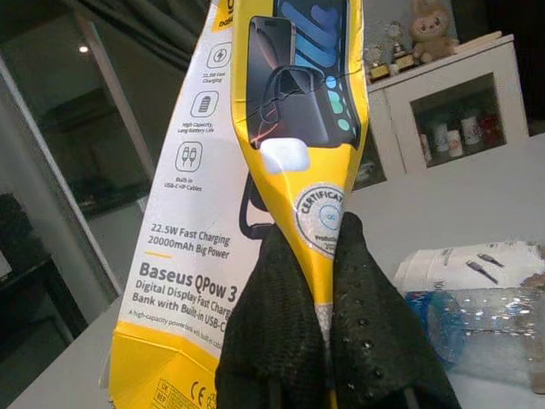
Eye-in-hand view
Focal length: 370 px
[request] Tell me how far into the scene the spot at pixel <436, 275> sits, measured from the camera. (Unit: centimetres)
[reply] 32.6cm
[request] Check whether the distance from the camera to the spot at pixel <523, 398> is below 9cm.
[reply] nope
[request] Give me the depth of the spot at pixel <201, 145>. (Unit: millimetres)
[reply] 148mm
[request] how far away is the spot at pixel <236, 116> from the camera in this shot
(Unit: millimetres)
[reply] 97mm
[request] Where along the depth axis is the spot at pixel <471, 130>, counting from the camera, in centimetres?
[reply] 113.6cm
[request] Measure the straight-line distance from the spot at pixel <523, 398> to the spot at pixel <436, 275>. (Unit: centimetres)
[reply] 11.9cm
